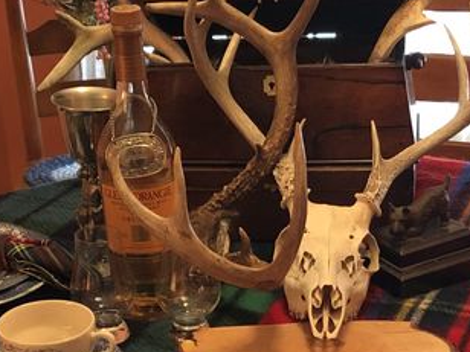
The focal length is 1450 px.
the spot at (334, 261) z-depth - 1.42 m
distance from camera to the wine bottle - 1.43 m
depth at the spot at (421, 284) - 1.54 m
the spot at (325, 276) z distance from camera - 1.42 m
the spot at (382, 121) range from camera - 1.61 m
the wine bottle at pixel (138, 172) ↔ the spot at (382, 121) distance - 0.32 m
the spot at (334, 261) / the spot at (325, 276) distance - 0.02 m
